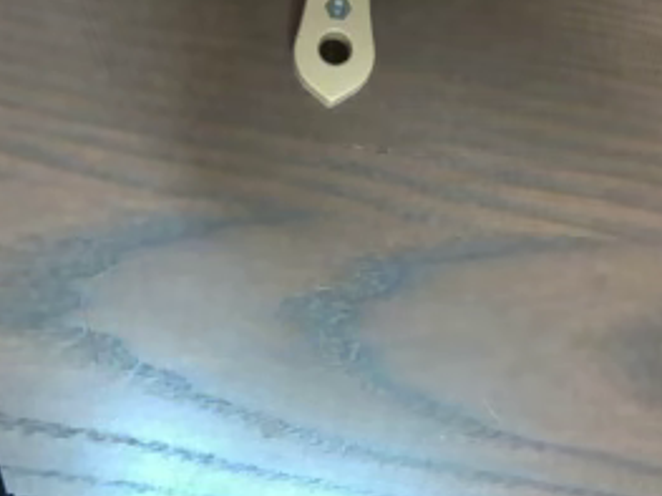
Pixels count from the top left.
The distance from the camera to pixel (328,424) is 27 centimeters.
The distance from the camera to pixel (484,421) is 28 centimeters.
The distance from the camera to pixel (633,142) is 27 centimeters.
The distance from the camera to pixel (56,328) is 26 centimeters.
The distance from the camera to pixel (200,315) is 27 centimeters.
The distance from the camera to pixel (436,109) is 27 centimeters.
